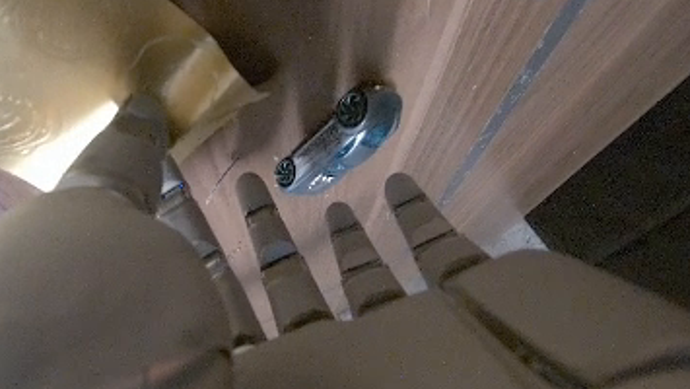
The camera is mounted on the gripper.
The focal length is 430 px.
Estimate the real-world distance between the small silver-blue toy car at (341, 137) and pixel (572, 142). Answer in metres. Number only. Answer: 0.323
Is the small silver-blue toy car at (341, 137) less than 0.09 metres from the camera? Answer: no
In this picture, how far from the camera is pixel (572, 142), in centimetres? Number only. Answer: 44.0
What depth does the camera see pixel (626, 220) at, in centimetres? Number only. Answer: 71.8
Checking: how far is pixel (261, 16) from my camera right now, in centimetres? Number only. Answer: 13.7
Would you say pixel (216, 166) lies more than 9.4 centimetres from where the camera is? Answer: yes
